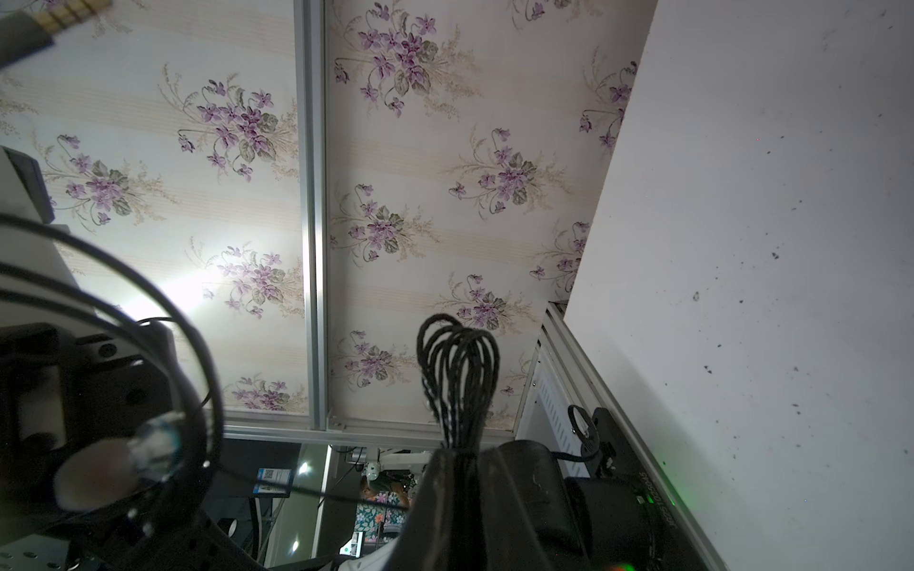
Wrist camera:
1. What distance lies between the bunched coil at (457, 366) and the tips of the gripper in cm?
2.7 cm
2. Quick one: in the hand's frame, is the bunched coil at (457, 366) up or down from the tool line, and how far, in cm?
up by 2.2 cm
